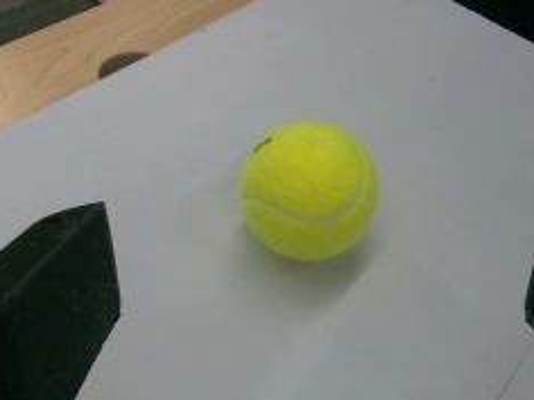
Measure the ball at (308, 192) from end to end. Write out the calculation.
True span ≈ 6.2 cm
Opposite edges: (308, 123), (308, 261)
Span in the image = 261 - 123 = 138 px
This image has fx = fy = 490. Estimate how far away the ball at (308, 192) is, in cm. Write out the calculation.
Distance = focal length * true span / span in the image = 490 * 6.2 / 138 = 22.0 cm
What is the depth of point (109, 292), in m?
0.094
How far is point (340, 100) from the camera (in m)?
0.335
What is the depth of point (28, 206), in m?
0.254
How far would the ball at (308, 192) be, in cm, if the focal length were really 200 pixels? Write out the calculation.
Distance = focal length * true span / span in the image = 200 * 6.2 / 138 = 9.0 cm
